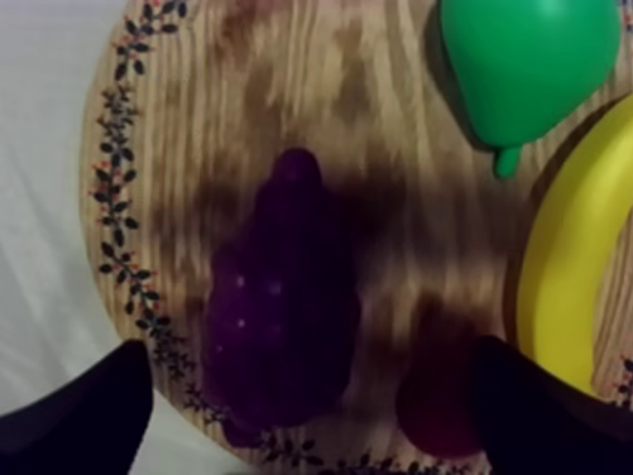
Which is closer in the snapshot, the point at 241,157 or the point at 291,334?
the point at 291,334

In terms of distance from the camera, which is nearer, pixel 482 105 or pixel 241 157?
pixel 482 105

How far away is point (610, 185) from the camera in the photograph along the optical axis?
0.163 meters

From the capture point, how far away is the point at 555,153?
0.652 ft

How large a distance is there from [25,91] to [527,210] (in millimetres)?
286

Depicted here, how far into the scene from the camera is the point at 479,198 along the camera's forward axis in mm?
211

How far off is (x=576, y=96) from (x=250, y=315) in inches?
6.13

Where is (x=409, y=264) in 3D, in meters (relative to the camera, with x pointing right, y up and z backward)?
(0.043, -0.013, -0.224)

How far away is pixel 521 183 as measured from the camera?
0.206 m

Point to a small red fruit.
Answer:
[440, 403]

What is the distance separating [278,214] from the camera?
0.647 feet

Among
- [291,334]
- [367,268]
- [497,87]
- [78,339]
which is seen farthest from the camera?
[78,339]

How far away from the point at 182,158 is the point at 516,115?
0.154 m

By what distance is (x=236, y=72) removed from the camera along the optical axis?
220 millimetres

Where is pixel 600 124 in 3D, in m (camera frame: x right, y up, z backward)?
(0.117, 0.047, -0.173)

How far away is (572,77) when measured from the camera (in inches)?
5.92

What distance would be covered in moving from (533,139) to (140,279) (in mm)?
201

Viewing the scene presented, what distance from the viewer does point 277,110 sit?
8.72 inches
